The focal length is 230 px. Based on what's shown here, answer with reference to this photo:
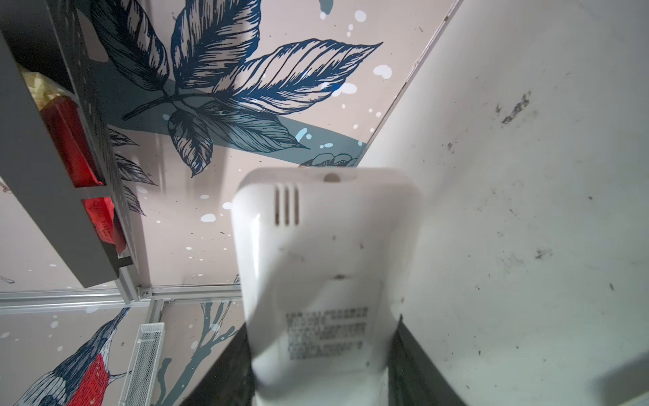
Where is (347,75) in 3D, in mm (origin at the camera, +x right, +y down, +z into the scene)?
(36, -174, 341)

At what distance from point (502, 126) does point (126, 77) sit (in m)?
0.438

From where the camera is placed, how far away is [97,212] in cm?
23.6

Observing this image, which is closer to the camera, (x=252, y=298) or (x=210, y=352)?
(x=252, y=298)

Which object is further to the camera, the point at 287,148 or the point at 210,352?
the point at 210,352

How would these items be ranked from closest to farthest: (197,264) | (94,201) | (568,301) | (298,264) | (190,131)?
(298,264) < (568,301) < (94,201) < (190,131) < (197,264)

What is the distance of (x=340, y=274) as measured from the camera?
0.066m

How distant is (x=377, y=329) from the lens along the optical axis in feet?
0.253

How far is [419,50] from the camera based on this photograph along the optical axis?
0.323m

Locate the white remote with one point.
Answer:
(326,246)

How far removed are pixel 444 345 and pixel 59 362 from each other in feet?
2.815

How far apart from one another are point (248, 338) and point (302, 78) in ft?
1.095

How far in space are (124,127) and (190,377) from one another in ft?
2.082

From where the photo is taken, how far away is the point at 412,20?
29.9 centimetres

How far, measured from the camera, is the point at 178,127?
0.358 metres

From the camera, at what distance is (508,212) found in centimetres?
19.5

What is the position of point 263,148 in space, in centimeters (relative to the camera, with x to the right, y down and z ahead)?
(-10.9, -8.7, 41.3)

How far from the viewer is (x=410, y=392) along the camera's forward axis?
0.224 feet
